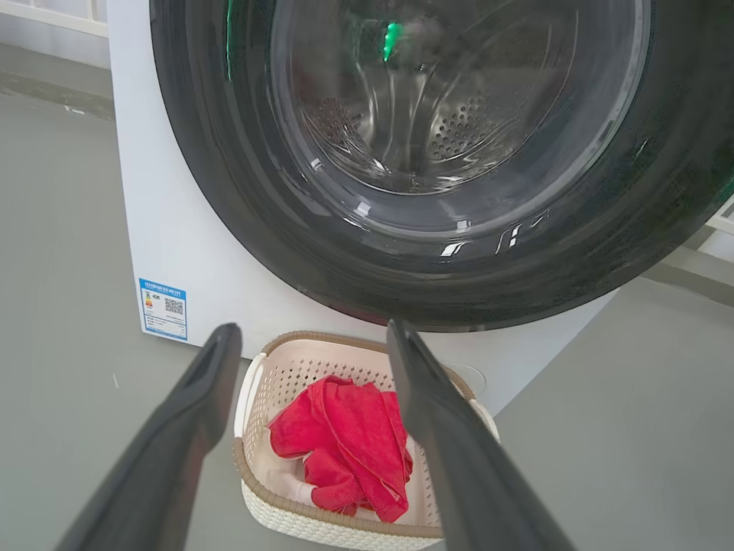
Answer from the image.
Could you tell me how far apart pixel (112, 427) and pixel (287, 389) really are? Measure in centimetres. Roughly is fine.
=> 23 cm
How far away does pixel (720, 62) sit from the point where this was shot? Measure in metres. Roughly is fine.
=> 0.28 m
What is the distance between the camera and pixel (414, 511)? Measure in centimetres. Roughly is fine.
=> 47 cm
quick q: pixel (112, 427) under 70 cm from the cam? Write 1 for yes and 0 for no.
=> 1
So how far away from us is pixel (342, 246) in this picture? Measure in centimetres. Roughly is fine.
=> 41 cm
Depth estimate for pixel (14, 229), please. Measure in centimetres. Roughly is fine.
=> 62 cm
